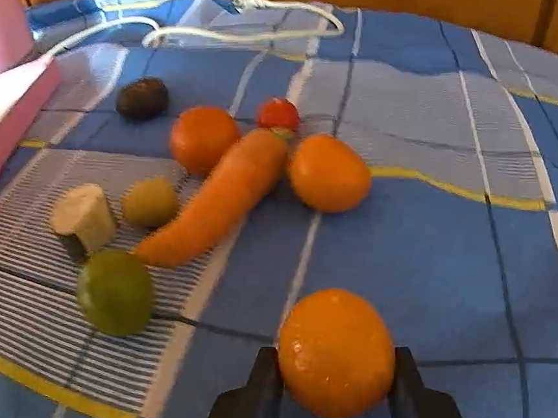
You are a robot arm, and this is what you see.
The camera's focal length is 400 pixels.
**Question:** Hey, can you tell me if the long orange carrot is narrower than 10 millimeters? Answer yes or no.
**Answer:** no

**Question:** Give the horizontal direction the dark round fruit located at (145, 98) has to move in to be centred in the image.
**Answer:** right

**Question:** The dark round fruit located at (145, 98) doesn't move. Which way, right or left, does the long orange carrot need to travel in the image to reach it?
**Answer:** left

**Question:** is the dark round fruit located at (145, 98) down or up from the long orange carrot in the frame
**Answer:** up

**Question:** In the frame, is the dark round fruit located at (145, 98) to the right or to the left of the small red tomato located at (278, 113)?
**Answer:** left

